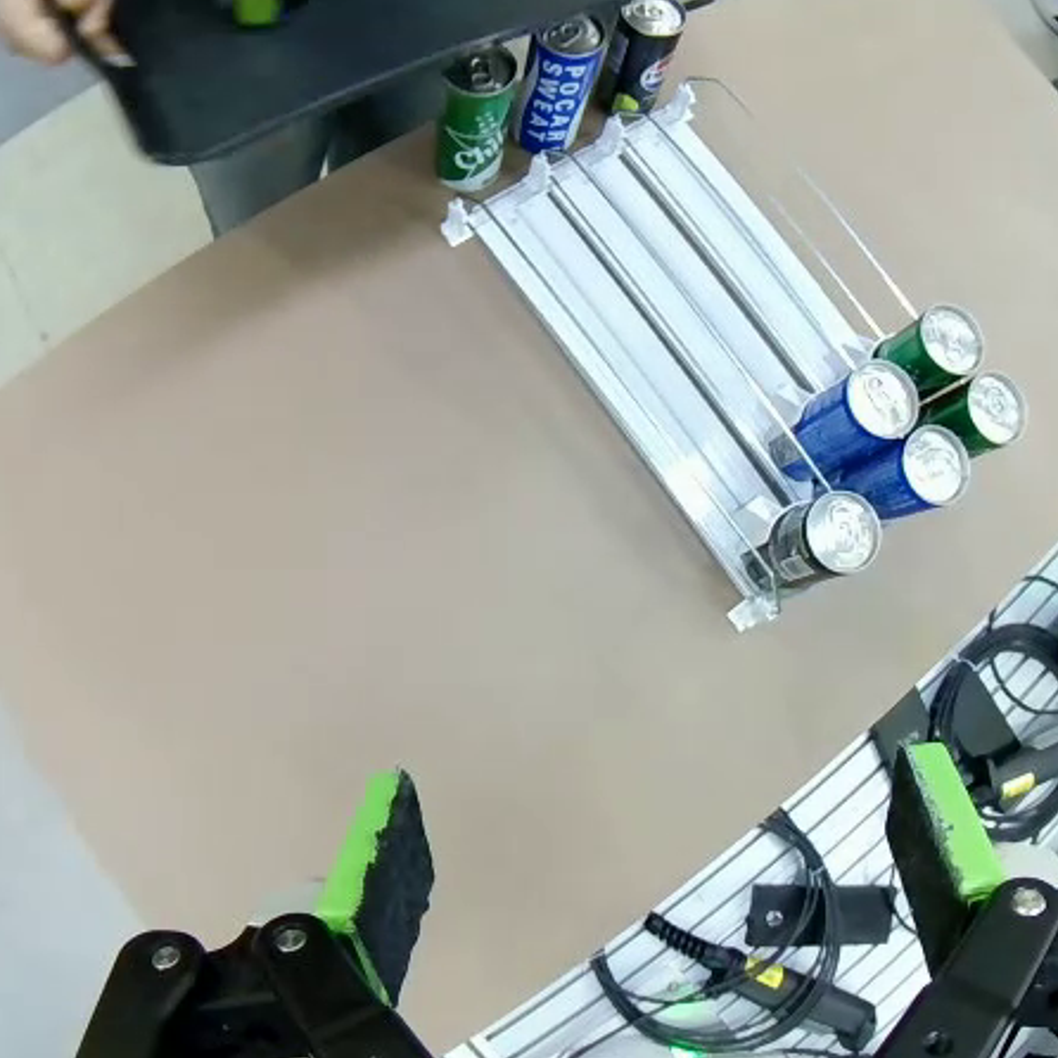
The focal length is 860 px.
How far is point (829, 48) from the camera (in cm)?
72.8
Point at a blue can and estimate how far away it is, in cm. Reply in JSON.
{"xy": [869, 411], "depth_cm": 51.4}
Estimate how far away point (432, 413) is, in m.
0.603
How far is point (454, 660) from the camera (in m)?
0.584
